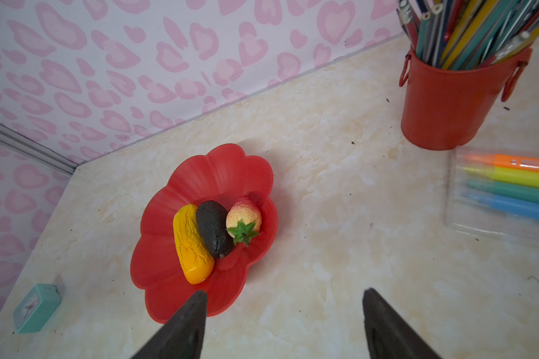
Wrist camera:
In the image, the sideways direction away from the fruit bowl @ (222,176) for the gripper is right.
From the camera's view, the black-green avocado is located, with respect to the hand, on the left.
